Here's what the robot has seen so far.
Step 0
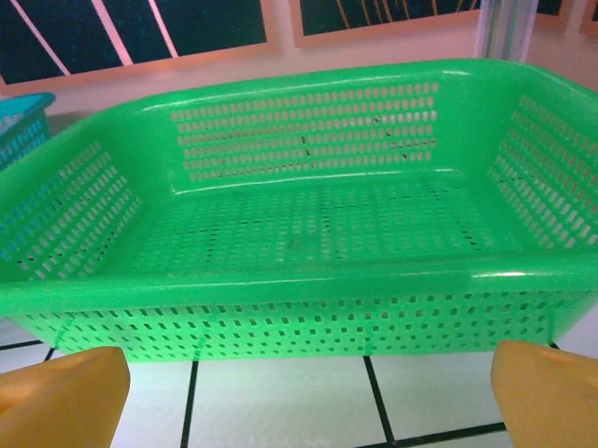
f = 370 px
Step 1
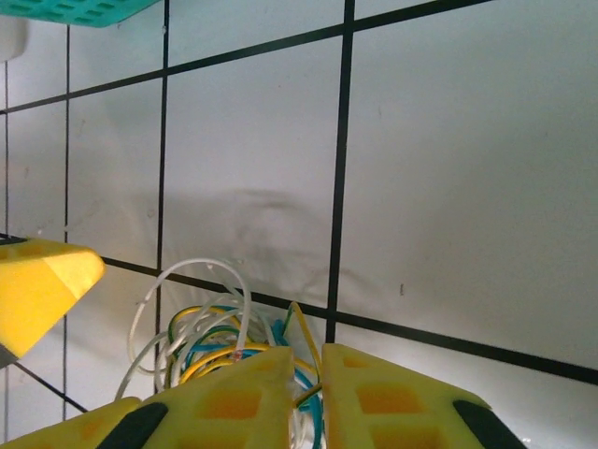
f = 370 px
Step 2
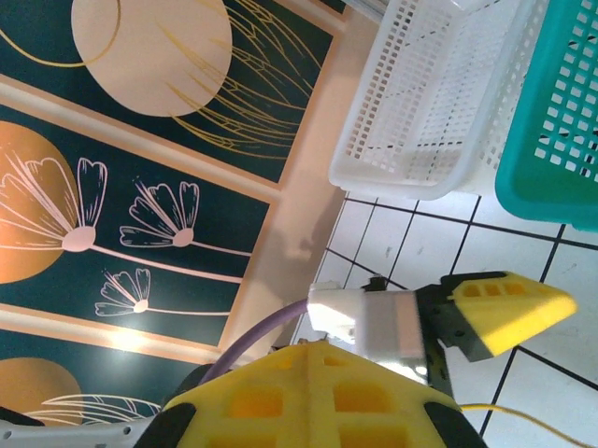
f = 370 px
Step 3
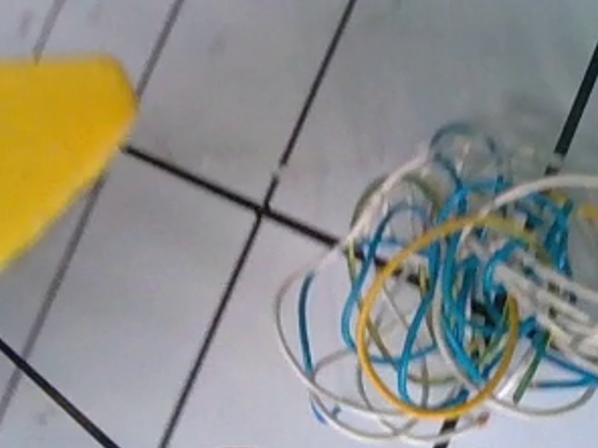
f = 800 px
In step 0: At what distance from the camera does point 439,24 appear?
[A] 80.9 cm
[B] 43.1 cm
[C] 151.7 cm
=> B
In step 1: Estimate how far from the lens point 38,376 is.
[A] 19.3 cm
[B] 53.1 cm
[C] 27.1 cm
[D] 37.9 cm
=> C
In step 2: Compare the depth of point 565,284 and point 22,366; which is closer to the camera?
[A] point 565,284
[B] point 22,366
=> A
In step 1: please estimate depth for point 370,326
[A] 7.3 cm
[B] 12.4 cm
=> B
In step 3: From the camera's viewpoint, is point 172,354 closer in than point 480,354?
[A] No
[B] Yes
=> A
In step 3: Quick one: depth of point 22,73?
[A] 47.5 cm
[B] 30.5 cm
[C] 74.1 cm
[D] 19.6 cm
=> D
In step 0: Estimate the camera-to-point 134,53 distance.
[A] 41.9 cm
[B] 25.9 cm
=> A
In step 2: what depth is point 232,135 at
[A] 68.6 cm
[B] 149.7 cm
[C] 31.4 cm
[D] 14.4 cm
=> A
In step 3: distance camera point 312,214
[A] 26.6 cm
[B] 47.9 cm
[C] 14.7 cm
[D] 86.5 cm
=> A
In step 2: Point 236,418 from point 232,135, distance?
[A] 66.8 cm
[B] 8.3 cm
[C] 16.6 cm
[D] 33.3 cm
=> A
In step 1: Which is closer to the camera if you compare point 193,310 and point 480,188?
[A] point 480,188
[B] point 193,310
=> A
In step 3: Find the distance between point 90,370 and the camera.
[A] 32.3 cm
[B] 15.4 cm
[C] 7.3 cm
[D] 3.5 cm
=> A
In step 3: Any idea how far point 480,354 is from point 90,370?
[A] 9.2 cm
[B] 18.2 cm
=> B
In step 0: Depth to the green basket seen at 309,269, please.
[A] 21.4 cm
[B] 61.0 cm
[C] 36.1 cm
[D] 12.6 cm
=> D
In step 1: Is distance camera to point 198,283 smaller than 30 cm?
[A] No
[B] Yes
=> B
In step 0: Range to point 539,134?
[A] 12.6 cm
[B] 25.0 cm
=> B
